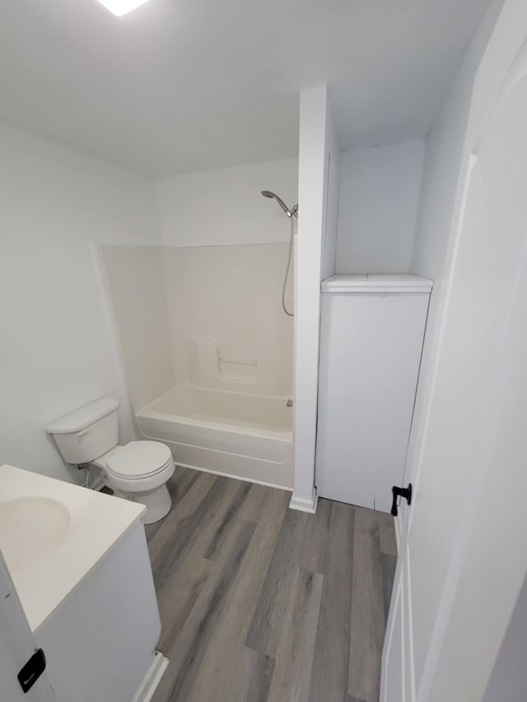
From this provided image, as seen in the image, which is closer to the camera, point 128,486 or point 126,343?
point 128,486

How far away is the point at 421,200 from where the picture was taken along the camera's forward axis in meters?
1.77

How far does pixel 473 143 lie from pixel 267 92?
3.34 ft

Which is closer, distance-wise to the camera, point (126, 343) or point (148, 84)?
point (148, 84)

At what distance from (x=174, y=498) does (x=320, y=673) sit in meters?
1.24

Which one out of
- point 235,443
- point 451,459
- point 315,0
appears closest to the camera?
point 451,459

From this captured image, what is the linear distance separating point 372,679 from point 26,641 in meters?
1.31

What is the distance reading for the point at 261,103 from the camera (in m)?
1.33

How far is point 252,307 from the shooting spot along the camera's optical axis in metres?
2.48

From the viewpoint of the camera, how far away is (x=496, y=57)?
611 millimetres

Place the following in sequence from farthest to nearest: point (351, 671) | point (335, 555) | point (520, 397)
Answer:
point (335, 555), point (351, 671), point (520, 397)

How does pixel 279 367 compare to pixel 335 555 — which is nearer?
pixel 335 555

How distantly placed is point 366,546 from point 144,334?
2.21m

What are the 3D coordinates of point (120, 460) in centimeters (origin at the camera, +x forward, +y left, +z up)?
(175, 91, -70)

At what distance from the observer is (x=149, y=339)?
246 centimetres

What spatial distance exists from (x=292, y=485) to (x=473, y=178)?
6.40ft

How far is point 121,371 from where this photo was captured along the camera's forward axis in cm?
215

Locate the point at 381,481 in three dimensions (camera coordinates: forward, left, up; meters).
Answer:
(1.73, -0.74, -0.82)

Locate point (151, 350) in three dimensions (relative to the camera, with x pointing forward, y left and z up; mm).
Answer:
(2490, 1009, 7)

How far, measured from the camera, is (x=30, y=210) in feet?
4.96

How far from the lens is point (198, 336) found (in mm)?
2713

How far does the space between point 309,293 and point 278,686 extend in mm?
1659

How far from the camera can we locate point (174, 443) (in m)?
2.21
